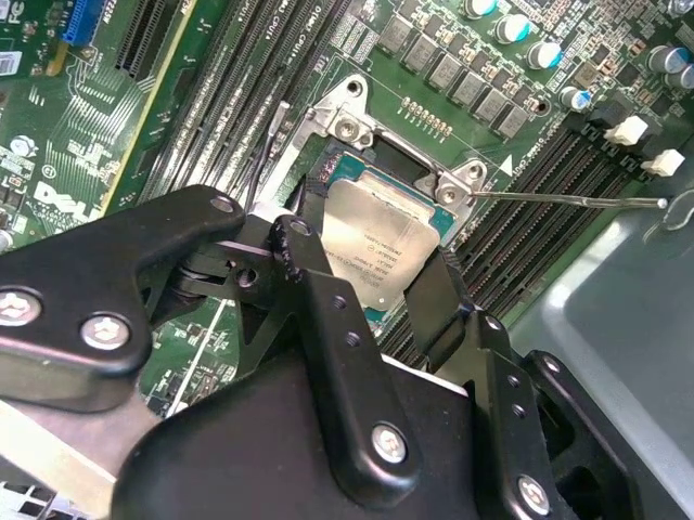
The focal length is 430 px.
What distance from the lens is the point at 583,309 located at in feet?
0.58

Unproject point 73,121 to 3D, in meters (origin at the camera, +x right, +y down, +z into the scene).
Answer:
(-0.100, -0.050, 0.156)

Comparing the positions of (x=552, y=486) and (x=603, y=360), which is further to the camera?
(x=603, y=360)

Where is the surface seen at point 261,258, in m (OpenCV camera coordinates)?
(-0.021, 0.000, 0.107)

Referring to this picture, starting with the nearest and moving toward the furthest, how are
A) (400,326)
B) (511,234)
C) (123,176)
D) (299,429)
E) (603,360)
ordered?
(299,429) < (123,176) < (603,360) < (511,234) < (400,326)

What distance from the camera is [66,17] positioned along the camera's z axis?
13.0 centimetres

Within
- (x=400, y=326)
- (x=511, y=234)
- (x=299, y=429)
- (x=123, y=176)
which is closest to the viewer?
(x=299, y=429)

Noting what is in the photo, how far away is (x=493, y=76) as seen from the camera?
5.99 inches

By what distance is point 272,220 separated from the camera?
0.408 feet

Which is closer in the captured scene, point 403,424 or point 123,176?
point 403,424

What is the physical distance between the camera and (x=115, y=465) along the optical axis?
0.06 metres

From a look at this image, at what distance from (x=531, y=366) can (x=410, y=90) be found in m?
0.10

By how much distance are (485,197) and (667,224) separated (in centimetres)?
6.6

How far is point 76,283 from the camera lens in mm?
66

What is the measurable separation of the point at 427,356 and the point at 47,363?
102mm

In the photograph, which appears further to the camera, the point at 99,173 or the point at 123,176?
the point at 99,173

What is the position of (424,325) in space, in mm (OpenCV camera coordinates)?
(26, 22, 140)

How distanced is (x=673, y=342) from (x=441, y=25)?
130 mm

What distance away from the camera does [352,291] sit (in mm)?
95

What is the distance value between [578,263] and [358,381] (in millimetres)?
154

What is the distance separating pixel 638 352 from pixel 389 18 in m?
0.14

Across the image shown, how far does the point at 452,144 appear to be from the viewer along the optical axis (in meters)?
0.16

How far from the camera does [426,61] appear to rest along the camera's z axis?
0.468 feet
